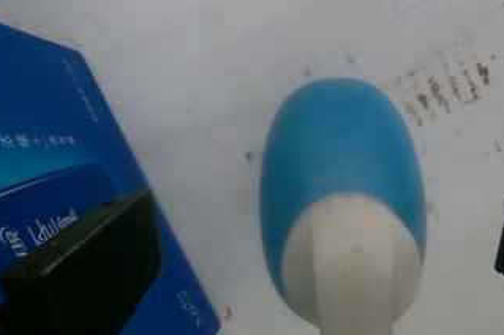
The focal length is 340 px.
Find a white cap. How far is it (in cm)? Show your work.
Pixel: (351, 256)
Opposite edges: (298, 220), (395, 317)
Span in the image = √((395 - 298)² + (317 - 220)²) = 137 px
Actual span ≈ 3.1 cm
Depth = focal length × actual span / span in the image = 340 × 3.1 / 137 = 7.7 cm
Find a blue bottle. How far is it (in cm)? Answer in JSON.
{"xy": [343, 215], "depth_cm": 7.8}
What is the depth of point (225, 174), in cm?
27.0
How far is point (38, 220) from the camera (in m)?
0.16
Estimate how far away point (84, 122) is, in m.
0.23
